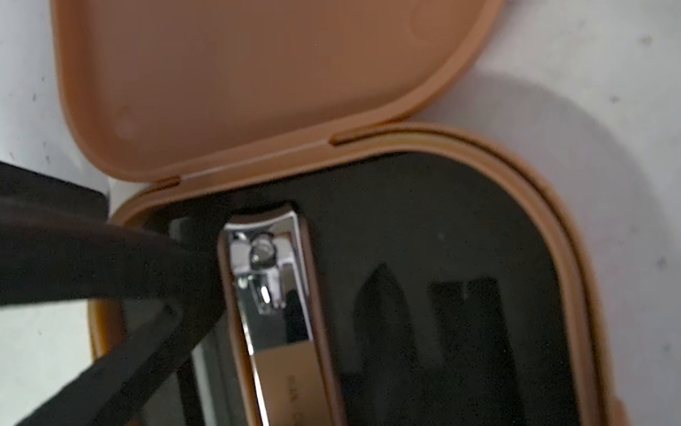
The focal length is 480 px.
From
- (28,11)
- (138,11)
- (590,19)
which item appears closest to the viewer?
(590,19)

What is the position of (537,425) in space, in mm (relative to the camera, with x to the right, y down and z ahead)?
(33, 34, 86)

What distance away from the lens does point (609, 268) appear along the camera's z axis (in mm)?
90

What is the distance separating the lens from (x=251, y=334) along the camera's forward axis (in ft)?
0.306

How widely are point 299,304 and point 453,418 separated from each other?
3.4 centimetres

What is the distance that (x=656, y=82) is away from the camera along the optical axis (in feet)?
0.275

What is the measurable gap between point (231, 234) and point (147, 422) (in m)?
0.056

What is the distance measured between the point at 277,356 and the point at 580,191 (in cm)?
6.3

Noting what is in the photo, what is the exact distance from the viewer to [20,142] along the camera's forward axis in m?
0.144

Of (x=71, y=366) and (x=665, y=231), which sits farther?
(x=71, y=366)

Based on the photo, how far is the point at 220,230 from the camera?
9.7 centimetres

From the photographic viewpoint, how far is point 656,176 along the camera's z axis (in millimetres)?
86

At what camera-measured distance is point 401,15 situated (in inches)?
3.49

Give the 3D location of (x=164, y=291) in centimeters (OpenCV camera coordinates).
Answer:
(-3.2, 1.3, 8.4)

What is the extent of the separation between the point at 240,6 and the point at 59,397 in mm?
79

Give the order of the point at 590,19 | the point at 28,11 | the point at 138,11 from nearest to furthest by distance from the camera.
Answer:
the point at 590,19
the point at 138,11
the point at 28,11

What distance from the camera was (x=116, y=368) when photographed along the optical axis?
8.3cm

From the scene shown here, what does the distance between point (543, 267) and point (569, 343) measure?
0.012m

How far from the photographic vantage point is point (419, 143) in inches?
3.27

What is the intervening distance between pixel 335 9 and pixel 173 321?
6.5 cm

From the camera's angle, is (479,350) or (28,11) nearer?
(479,350)

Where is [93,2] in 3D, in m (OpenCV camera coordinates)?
(-0.063, -0.050, 0.116)
